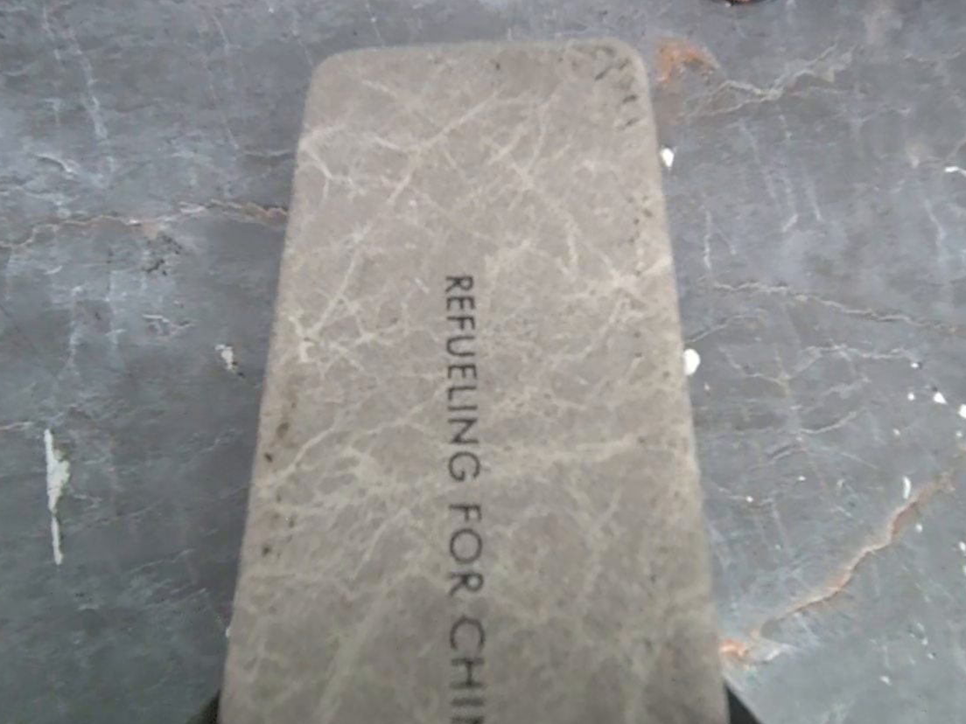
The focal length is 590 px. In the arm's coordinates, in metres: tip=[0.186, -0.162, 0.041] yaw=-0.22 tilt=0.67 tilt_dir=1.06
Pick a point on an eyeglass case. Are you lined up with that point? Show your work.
Eyeglass case: at (485, 422)
Going straight down, the gripper lands at: (474, 694)
Error right in the image ≈ -0.002 m
Error up in the image ≈ 0.041 m
Image right, in the arm's axes = (cos(yaw), sin(yaw)) = (cos(-0.22), sin(-0.22)) = (0.976, -0.218)
Image up, in the arm's axes = (-sin(yaw), cos(yaw)) = (0.218, 0.976)
Move = error right * image right + error up * image up = -0.002 * (0.976, -0.218) + 0.041 * (0.218, 0.976) = (0.007, 0.040) m
Goal = tip + move = (0.186, -0.162) + (0.007, 0.040) = (0.193, -0.122) m
Distance to move = sqrt(0.007^2 + 0.040^2) = 0.041 m
Lined up (within 0.02 m)? 0.041 >= 0.02, so no
